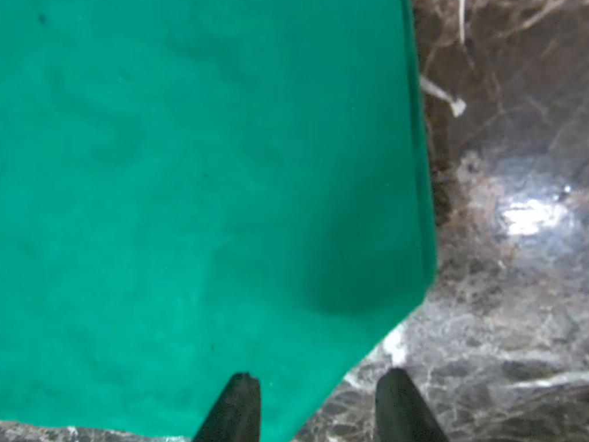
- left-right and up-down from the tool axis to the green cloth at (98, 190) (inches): 3.0 left, then 0.9 up
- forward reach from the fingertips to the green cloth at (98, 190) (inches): 2.1
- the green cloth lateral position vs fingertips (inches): 3.0 left
